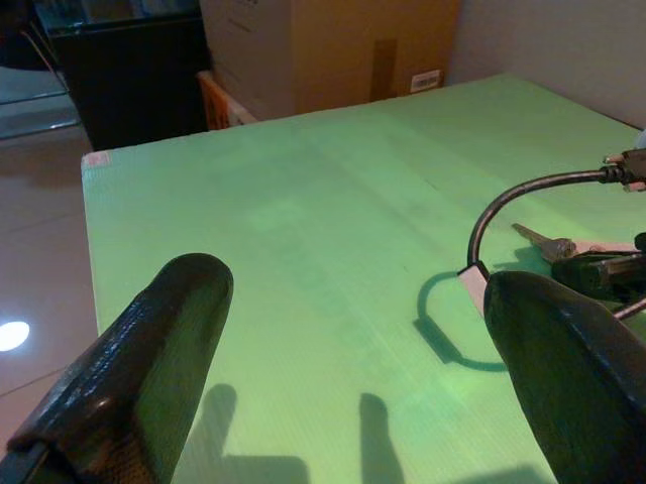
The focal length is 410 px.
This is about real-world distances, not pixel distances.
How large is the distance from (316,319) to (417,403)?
0.248ft

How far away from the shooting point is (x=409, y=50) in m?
0.621

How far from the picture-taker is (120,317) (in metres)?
0.070

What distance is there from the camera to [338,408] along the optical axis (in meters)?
0.207

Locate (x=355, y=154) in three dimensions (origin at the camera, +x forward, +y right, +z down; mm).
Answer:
(414, 28, -89)

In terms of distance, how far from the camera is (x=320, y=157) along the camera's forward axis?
0.405 metres

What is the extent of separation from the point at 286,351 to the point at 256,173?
0.195 metres

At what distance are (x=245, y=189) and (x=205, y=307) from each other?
0.927 ft

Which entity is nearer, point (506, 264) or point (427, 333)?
point (427, 333)

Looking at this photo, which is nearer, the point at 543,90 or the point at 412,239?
the point at 412,239

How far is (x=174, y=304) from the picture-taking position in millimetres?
73

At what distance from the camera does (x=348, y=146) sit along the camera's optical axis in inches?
16.80

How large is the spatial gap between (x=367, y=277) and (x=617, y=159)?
0.507ft

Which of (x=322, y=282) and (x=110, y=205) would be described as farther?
(x=110, y=205)

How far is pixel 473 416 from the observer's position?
0.680ft

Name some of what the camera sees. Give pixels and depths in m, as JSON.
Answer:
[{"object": "key", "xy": [539, 243], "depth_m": 0.314}]

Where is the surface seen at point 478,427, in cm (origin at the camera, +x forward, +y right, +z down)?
(20.3, 7.5, 9.2)

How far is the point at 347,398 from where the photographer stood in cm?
21.2
